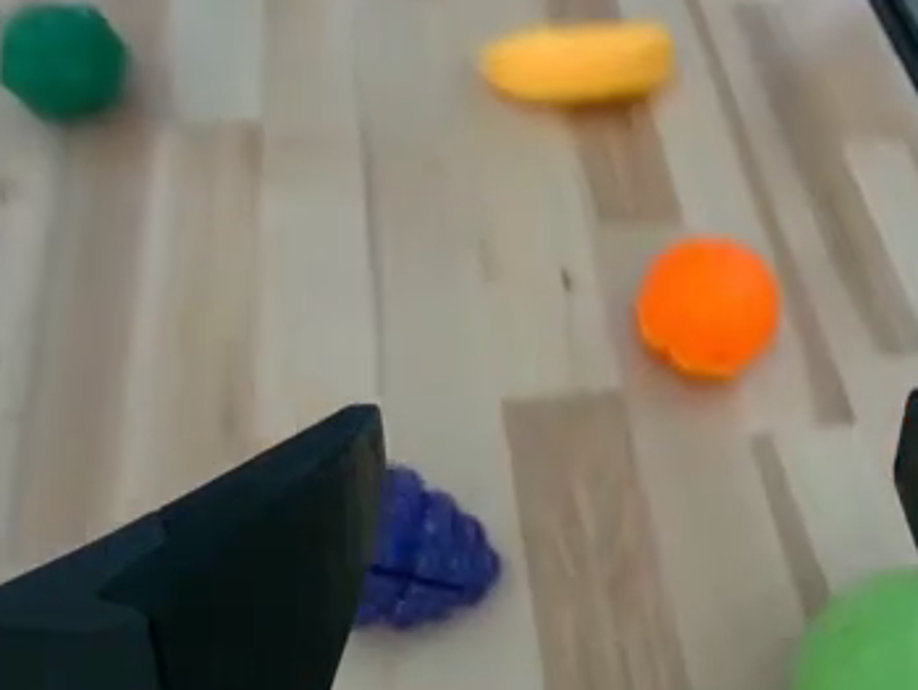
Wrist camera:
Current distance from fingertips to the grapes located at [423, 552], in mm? around 156 mm
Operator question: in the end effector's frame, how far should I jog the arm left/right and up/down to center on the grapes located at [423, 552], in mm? 49 mm to the left / 100 mm down
